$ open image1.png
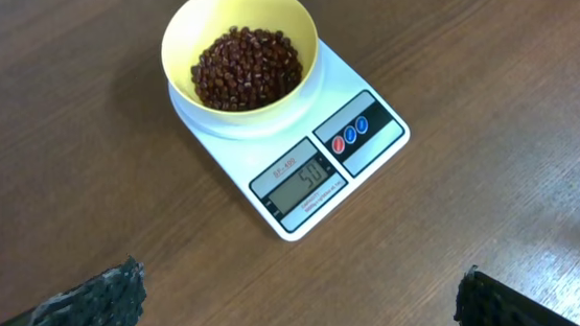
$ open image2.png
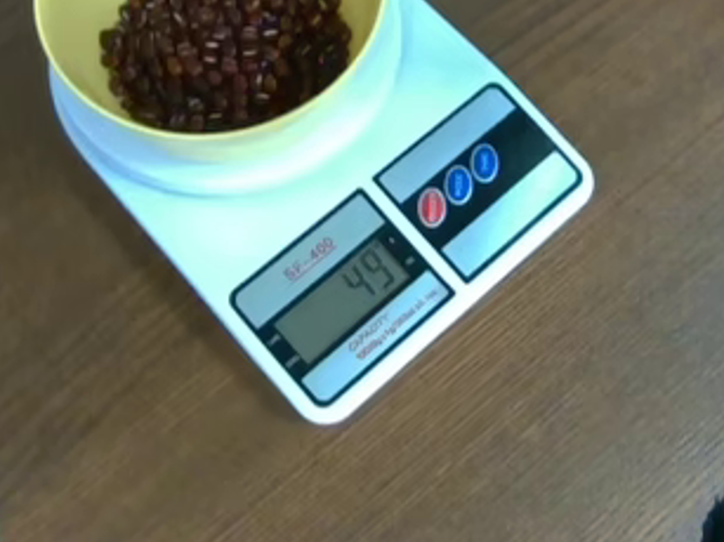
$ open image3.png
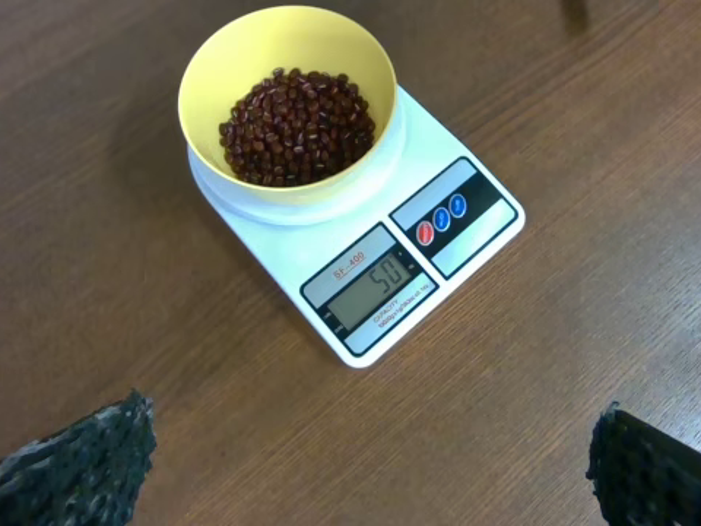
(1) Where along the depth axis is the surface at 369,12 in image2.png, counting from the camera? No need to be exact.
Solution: 27 cm.
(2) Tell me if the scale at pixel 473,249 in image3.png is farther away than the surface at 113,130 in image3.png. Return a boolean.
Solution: false
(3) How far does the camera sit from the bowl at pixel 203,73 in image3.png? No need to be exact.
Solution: About 28 cm from the camera.
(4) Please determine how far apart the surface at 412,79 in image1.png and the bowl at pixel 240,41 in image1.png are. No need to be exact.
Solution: Somewhere around 17 cm.
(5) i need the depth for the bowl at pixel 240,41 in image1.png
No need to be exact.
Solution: The bowl at pixel 240,41 in image1.png sits about 31 cm away.
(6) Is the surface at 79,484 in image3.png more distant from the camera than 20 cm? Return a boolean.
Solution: false
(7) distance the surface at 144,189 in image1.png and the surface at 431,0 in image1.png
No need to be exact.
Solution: It's about 36 cm.
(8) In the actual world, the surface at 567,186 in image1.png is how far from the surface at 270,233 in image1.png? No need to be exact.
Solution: I'd say 28 cm.
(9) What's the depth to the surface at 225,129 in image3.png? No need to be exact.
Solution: Depth: 30 cm.
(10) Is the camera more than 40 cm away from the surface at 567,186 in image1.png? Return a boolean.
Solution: false
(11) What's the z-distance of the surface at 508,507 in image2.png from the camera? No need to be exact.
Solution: About 29 cm.
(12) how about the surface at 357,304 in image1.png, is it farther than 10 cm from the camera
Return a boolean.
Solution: true
